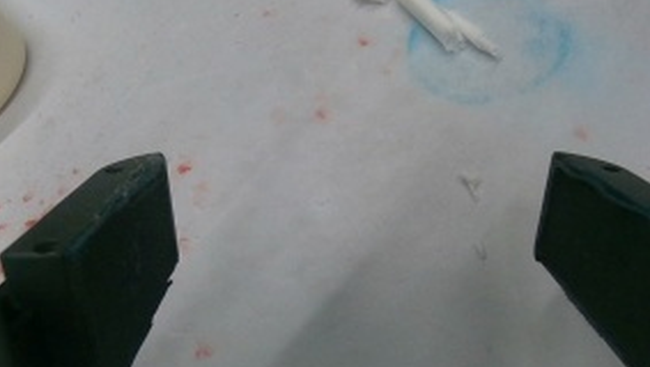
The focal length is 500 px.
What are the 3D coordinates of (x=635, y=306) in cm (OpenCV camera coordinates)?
(4.6, 1.8, 7.2)

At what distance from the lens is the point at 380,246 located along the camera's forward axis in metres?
0.125

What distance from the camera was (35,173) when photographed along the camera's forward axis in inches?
6.82

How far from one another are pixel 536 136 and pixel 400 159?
35mm

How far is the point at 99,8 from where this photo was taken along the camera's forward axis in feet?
0.699

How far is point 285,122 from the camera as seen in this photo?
15.4 cm

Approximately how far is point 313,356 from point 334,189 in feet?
0.148

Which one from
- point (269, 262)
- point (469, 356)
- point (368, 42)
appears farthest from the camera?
point (368, 42)

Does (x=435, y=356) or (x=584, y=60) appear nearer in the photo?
(x=435, y=356)

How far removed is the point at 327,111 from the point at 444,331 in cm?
7.4

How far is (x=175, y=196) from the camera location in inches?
5.95

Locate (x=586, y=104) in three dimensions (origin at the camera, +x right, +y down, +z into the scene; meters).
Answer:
(0.068, -0.020, 0.129)

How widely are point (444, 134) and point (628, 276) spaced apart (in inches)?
2.75

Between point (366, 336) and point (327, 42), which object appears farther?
point (327, 42)

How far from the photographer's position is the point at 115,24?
0.203 meters

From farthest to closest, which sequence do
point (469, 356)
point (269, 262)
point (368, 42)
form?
point (368, 42), point (269, 262), point (469, 356)

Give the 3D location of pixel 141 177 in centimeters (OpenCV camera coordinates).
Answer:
(-3.5, -0.1, 9.5)

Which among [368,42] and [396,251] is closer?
[396,251]

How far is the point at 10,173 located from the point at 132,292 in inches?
4.78

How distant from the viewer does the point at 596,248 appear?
80 mm

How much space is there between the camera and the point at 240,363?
0.120 m

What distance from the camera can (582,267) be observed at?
0.083 metres

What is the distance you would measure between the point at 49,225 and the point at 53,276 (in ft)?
0.036
